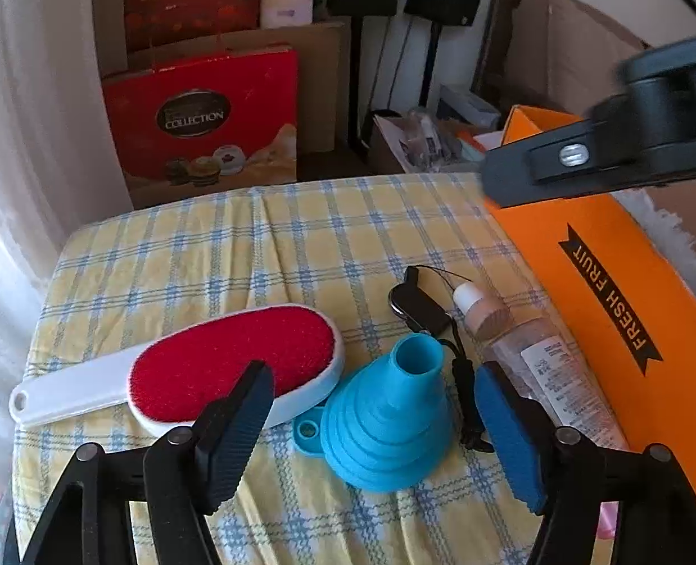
Q1. What distance separates the funnel at (x=391, y=421) from the camera (centimeters)? Number only.
A1. 11.3

Q2. The point at (x=169, y=195) or the point at (x=655, y=295), farther from camera?
A2. point at (x=169, y=195)

Q3. Would you say the point at (x=291, y=199) is behind the point at (x=294, y=285), depth-wise, from the camera's view? Yes or no?
A3. Yes.

Q4. the point at (x=369, y=536) further than 20 centimeters from cam
Yes or no?
A4. No.

Q5. Camera-wise, the point at (x=391, y=313) or the point at (x=614, y=237), which is closer?
A5. point at (x=614, y=237)

